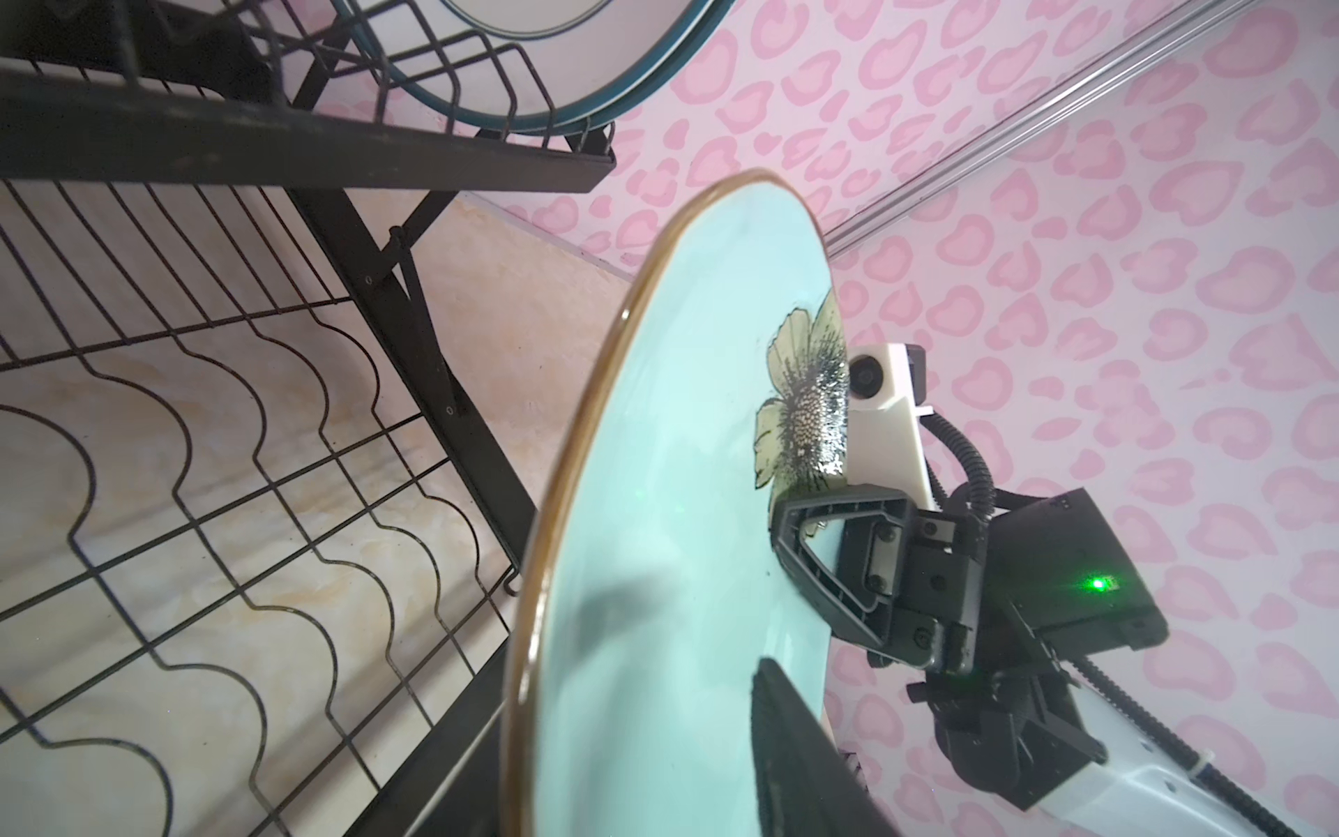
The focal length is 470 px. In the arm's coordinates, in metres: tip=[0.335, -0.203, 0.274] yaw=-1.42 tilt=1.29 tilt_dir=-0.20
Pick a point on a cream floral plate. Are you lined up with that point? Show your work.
Cream floral plate: at (657, 600)
Going straight down, the gripper lands at: (633, 685)
Gap right in the picture ≈ 0.001 m
Gap up in the picture ≈ 0.016 m
Picture right, in the arm's axes = (cos(yaw), sin(yaw)) = (cos(-1.42), sin(-1.42)) = (0.150, -0.989)
Picture up, in the arm's axes = (-sin(yaw), cos(yaw)) = (0.989, 0.150)
Move = gap right × picture right + gap up × picture up = 0.001 × (0.150, -0.989) + 0.016 × (0.989, 0.150) = (0.016, 0.001) m
Target = tip + move = (0.335, -0.203) + (0.016, 0.001) = (0.351, -0.202) m
Length of the move = √(0.016² + 0.001²) = 0.016 m
Lined up (within 0.02 m)? 0.016 < 0.02, so yes
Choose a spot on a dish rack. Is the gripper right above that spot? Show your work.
Dish rack: at (267, 510)
Going straight down, the gripper lands at: (633, 685)
Gap right in the picture ≈ -0.041 m
Gap up in the picture ≈ 0.102 m
Picture right, in the arm's axes = (cos(yaw), sin(yaw)) = (cos(-1.42), sin(-1.42)) = (0.150, -0.989)
Picture up, in the arm's axes = (-sin(yaw), cos(yaw)) = (0.989, 0.150)
Move = gap right × picture right + gap up × picture up = -0.041 × (0.150, -0.989) + 0.102 × (0.989, 0.150) = (0.095, 0.056) m
Target = tip + move = (0.335, -0.203) + (0.095, 0.056) = (0.430, -0.147) m
Length of the move = √(0.095² + 0.056²) = 0.110 m
Lined up (within 0.02 m)? 0.110 ≥ 0.02, so no
